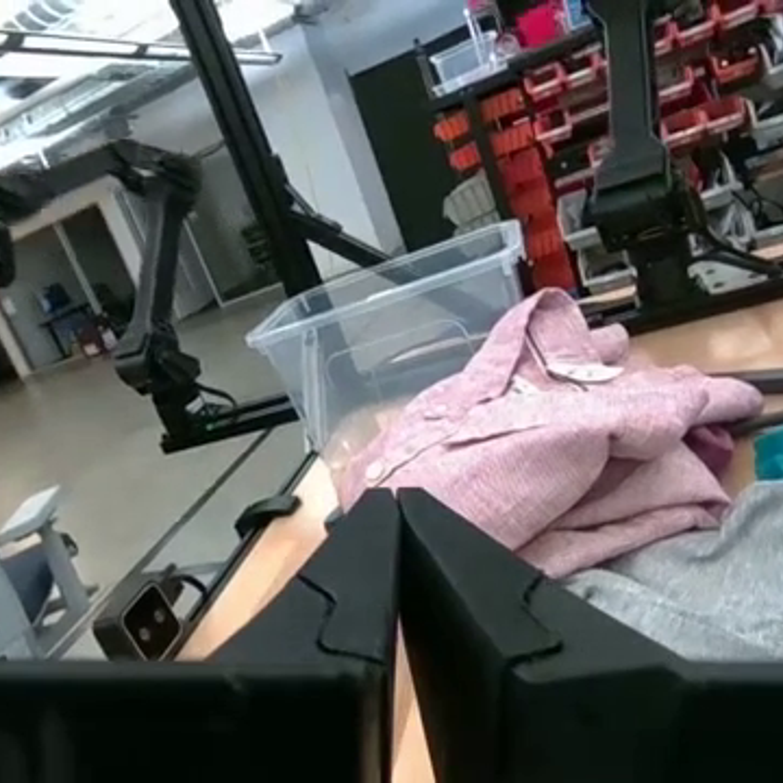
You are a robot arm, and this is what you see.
1. From fingertips to the pink button shirt at (579, 425), what's the distance, in m? Digits only.
0.279
